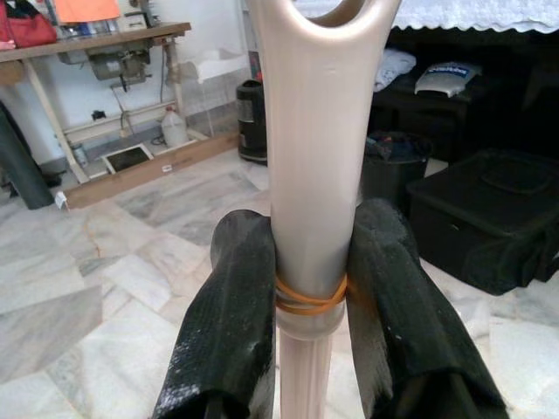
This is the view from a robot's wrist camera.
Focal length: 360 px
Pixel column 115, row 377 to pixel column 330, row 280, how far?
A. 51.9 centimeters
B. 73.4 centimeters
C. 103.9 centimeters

C. 103.9 centimeters

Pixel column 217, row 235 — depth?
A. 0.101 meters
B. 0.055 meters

A. 0.101 meters

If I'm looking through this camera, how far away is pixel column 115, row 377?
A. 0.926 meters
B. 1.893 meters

A. 0.926 meters

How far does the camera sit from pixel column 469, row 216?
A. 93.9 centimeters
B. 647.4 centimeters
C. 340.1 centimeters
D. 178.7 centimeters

A. 93.9 centimeters

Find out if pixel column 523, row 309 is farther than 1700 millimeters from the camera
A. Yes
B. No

B. No

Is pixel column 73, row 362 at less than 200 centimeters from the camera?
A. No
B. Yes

B. Yes

